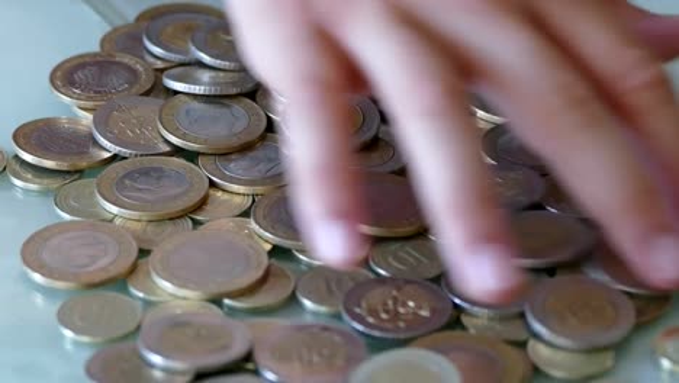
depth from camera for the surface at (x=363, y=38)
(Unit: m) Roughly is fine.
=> Somewhere near 0.43 m.
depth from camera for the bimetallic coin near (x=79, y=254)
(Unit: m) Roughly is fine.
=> Somewhere near 0.44 m.
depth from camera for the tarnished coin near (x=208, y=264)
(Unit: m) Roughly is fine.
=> Somewhere near 0.43 m.
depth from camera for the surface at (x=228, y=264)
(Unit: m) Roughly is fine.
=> Somewhere near 0.43 m.
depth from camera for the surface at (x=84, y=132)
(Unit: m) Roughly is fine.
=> Somewhere near 0.49 m.
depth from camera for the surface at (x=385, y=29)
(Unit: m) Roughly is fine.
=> Somewhere near 0.43 m.
